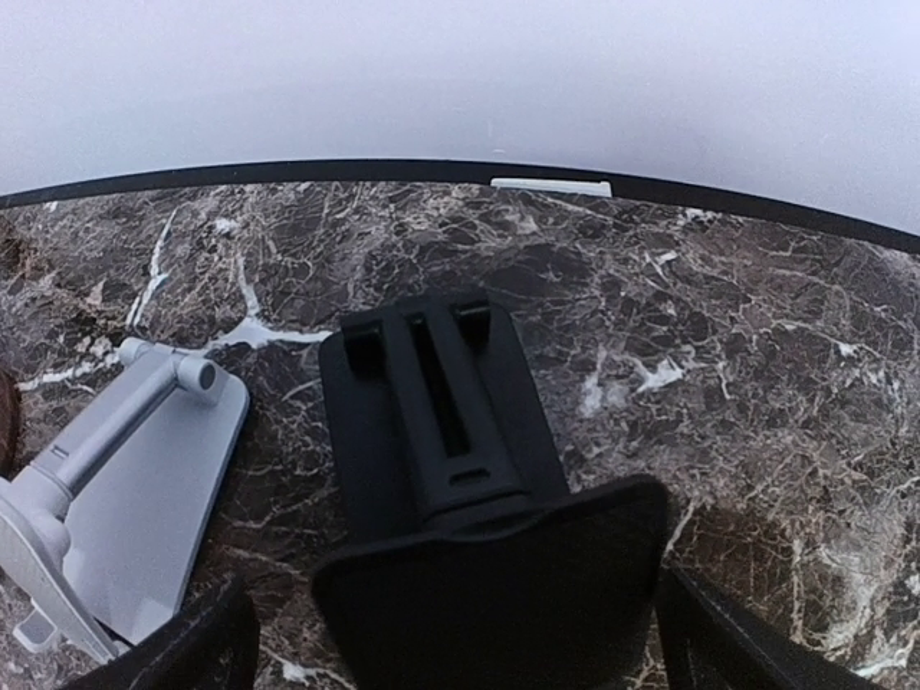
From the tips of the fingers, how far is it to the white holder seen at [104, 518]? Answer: 5.8in
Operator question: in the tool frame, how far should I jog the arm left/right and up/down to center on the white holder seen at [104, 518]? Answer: 5.3in left; 1.3in down
